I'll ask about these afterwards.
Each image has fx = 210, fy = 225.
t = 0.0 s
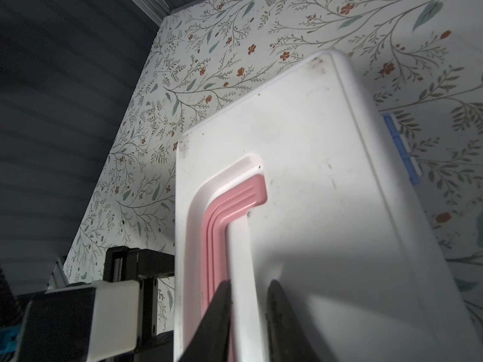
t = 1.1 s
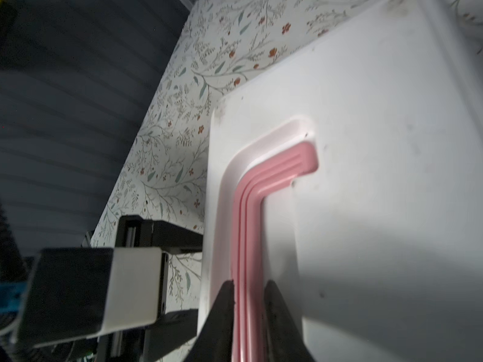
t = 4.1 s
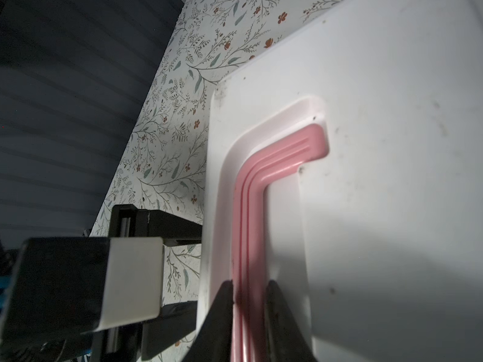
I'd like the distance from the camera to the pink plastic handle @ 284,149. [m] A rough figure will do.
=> 0.10 meters
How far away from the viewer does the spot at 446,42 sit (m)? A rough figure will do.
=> 0.07 meters
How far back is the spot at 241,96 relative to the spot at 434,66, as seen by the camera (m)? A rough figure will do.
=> 0.05 meters
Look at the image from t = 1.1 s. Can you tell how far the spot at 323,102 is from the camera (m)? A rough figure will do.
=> 0.10 meters
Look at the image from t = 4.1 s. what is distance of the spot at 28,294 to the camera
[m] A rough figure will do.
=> 0.07 meters
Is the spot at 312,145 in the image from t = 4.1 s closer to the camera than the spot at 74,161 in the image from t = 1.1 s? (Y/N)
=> Y
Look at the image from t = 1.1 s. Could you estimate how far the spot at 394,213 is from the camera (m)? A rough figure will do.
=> 0.07 meters
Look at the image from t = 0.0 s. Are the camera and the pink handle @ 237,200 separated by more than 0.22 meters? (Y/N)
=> N
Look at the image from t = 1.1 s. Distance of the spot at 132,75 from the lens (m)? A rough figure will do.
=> 0.58 meters
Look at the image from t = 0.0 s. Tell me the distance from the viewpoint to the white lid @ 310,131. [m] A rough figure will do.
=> 0.10 meters
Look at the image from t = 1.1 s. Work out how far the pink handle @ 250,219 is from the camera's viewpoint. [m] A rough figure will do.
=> 0.11 meters
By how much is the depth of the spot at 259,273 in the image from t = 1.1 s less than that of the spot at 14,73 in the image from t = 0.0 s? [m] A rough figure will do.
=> 0.35 meters
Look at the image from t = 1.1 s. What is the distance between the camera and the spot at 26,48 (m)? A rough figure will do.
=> 0.44 meters
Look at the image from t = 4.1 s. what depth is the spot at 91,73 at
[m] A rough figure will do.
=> 0.53 meters
